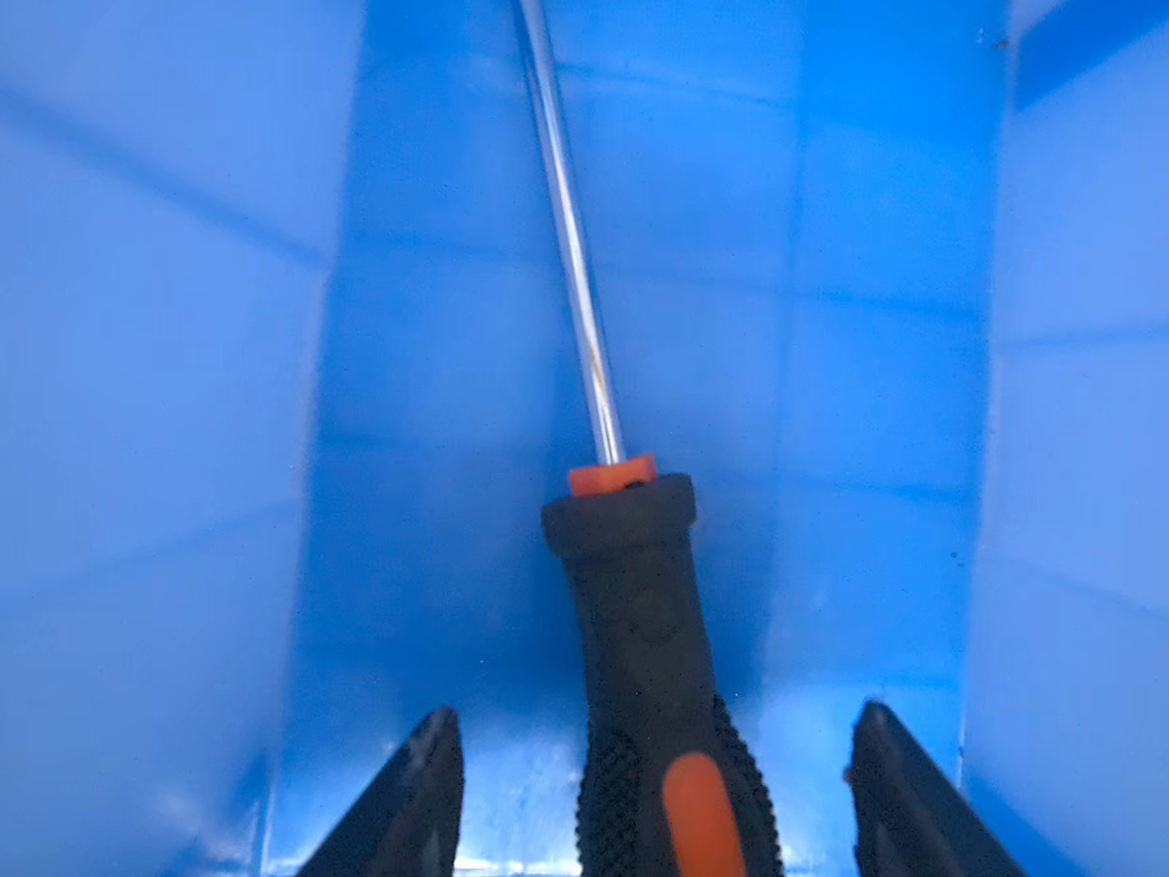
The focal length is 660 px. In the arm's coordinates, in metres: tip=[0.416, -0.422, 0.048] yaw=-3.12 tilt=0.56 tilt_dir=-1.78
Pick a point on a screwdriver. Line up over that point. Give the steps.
Screwdriver: pixel (680, 853)
Where the gripper would land: (657, 750)
Offset right in the image ~ 0.003 m
Offset up in the image ~ -0.012 m
Image right, in the arm's axes = (cos(yaw), sin(yaw)) = (cos(-3.12), sin(-3.12)) = (-1.000, -0.022)
Image up, in the arm's axes = (-sin(yaw), cos(yaw)) = (0.022, -1.000)
Move = offset right * image right + offset up * image up = 0.003 * (-1.000, -0.022) + (-0.012) * (0.022, -1.000) = (-0.003, 0.012) m
Target = tip + move = (0.416, -0.422) + (-0.003, 0.012) = (0.413, -0.410) m
Length of the move = sqrt((-0.003)**2 + 0.012**2) = 0.012 m
Lined up before moving (within 0.02 m)? 0.012 < 0.02, so yes
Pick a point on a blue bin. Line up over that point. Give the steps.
Blue bin: pixel (1098, 140)
Where the gripper would land: (657, 750)
Offset right in the image ~ 0.072 m
Offset up in the image ~ 0.086 m
Image right, in the arm's axes = (cos(yaw), sin(yaw)) = (cos(-3.12), sin(-3.12)) = (-1.000, -0.022)
Image up, in the arm's axes = (-sin(yaw), cos(yaw)) = (0.022, -1.000)
Move = offset right * image right + offset up * image up = 0.072 * (-1.000, -0.022) + 0.086 * (0.022, -1.000) = (-0.070, -0.088) m
Target = tip + move = (0.416, -0.422) + (-0.070, -0.088) = (0.346, -0.510) m
Length of the move = sqrt((-0.070)**2 + (-0.088)**2) = 0.112 m
Lined up before moving (within 0.02 m)? 0.112 >= 0.02, so no
